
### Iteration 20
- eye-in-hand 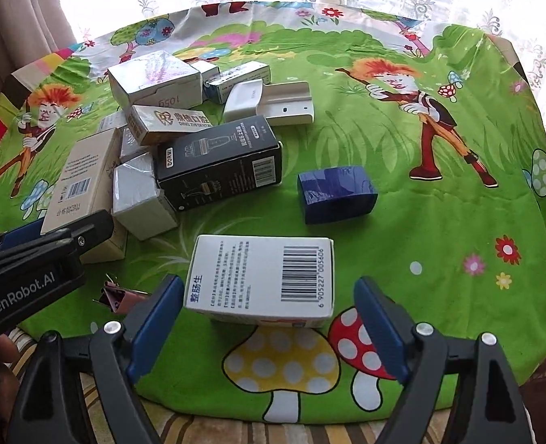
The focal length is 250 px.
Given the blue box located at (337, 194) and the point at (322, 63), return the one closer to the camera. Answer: blue box located at (337, 194)

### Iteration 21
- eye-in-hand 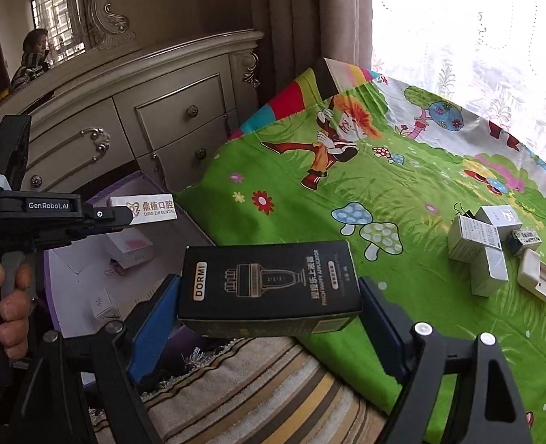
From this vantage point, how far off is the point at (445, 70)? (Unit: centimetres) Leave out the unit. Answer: 43.6

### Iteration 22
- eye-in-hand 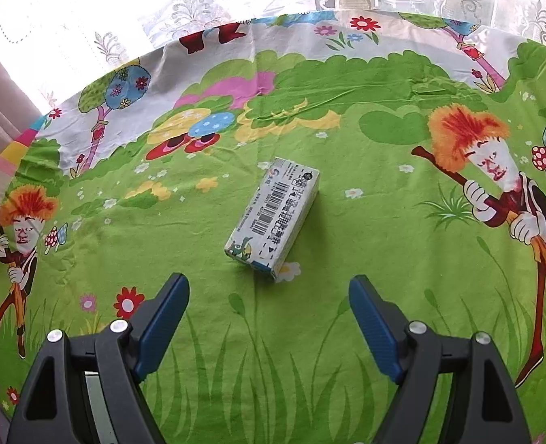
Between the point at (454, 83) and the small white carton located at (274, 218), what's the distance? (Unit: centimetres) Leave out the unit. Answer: 28.0
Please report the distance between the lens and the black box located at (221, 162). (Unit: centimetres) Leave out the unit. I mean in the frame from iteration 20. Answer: 15.1
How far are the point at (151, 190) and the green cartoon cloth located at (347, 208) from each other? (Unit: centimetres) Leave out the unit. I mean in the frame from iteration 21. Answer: 33.3
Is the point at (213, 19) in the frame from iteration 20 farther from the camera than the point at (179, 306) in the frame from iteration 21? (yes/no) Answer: yes
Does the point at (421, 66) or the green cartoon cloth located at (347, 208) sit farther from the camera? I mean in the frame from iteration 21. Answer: point at (421, 66)
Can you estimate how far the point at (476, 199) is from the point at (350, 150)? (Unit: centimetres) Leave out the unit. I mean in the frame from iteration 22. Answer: 11.6
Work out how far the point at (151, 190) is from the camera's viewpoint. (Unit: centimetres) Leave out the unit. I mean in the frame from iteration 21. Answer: 41.1
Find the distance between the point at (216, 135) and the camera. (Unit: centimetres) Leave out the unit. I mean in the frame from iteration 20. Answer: 16.2
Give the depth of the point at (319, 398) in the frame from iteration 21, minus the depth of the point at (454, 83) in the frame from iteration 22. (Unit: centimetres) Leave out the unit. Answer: -5.1
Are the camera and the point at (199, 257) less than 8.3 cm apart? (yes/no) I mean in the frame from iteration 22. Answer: no
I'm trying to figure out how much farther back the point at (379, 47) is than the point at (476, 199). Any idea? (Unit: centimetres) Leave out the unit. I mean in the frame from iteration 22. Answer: 9.9
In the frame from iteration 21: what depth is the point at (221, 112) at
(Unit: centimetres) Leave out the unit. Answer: 55.1
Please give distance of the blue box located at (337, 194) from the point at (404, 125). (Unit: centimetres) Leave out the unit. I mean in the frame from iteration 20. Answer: 14.6
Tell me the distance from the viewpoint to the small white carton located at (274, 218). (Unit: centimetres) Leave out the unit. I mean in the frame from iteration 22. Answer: 14.8
